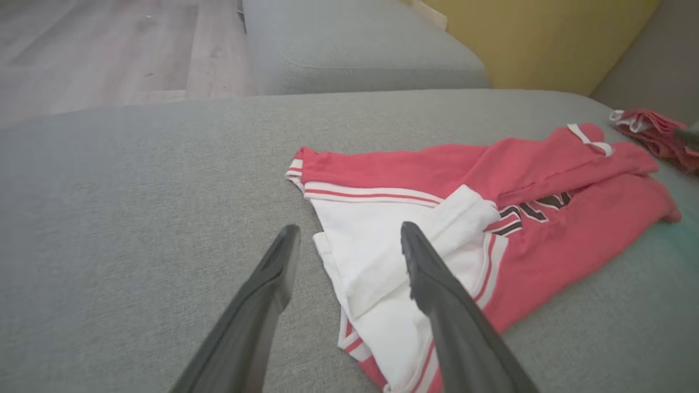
nearest pick (the spot at x=329, y=75, the spot at x=198, y=97): spot at x=329, y=75
nearest pick (the spot at x=83, y=190, the spot at x=86, y=99): spot at x=83, y=190
nearest pick (the spot at x=598, y=17, the spot at x=606, y=294): spot at x=606, y=294
the spot at x=321, y=63 camera range (mm): 534
the spot at x=86, y=99 distance from the spot at x=606, y=294 (mm): 1425
Euclidean the spot at x=198, y=97–the spot at x=329, y=75 (mm): 718
